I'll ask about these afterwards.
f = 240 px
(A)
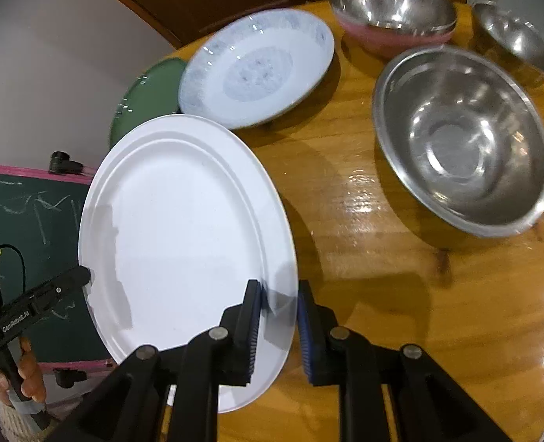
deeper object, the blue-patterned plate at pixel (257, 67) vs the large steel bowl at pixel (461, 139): The blue-patterned plate.
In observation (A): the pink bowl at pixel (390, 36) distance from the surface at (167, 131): 0.19 metres.
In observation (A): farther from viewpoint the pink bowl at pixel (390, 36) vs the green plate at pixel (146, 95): The green plate.
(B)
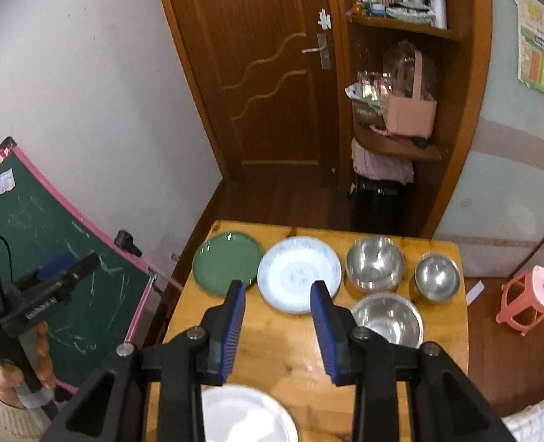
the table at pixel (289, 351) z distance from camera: 0.42 metres.
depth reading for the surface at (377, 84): 0.86 metres.
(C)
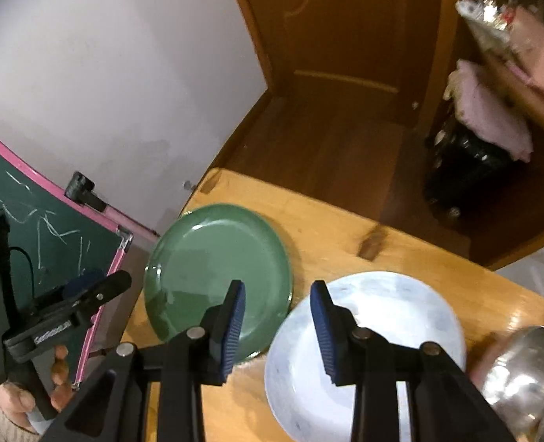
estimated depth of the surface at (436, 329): 0.16 metres.
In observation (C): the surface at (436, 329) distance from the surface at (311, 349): 0.12 metres.
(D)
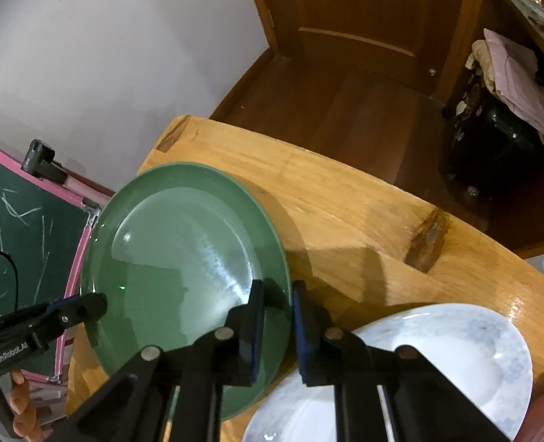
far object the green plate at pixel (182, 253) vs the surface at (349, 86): The surface at (349, 86).
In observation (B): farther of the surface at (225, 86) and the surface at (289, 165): The surface at (289, 165).
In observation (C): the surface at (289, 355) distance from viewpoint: 0.19 metres.
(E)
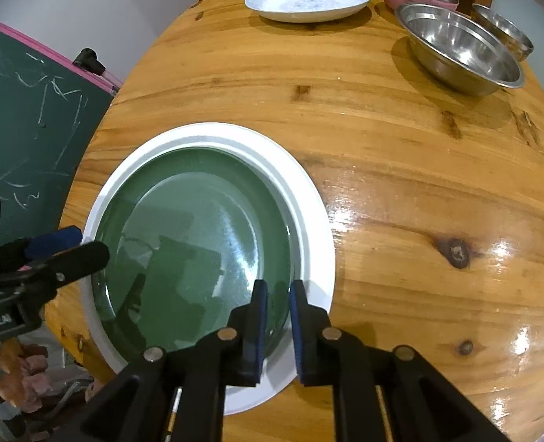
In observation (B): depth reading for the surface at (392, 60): 0.59 metres.
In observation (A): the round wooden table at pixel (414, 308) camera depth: 0.16 metres.
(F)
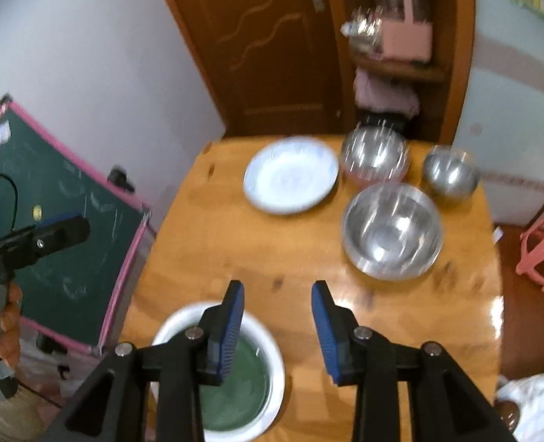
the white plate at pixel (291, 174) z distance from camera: 0.47 metres.
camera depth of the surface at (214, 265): 0.41 metres.
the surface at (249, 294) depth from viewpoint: 0.36 metres.
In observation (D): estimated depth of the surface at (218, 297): 0.14 metres.
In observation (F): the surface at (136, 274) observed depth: 1.02 metres.
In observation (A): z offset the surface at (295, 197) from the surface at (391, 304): 0.04 metres.
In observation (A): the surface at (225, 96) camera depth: 0.24 metres.
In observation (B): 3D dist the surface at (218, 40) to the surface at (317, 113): 0.70 metres.
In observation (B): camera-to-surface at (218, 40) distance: 1.01 metres.
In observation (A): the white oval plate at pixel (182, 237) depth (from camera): 0.16 metres.
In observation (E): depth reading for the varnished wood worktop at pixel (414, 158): 0.16 metres.
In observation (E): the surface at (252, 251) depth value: 0.16 metres.
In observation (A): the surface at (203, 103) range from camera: 0.24 metres.
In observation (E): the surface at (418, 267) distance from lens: 0.14 metres.
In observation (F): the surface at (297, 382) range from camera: 0.27 metres.
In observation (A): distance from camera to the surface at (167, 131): 0.15 metres.
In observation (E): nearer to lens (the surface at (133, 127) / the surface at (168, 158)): The surface at (168, 158).
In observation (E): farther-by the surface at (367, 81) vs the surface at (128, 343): 0.04 metres.
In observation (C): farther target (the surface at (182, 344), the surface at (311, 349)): The surface at (311, 349).
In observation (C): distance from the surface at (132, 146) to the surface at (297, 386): 0.85 metres.
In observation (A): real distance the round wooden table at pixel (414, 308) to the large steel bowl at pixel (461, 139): 0.15 metres.
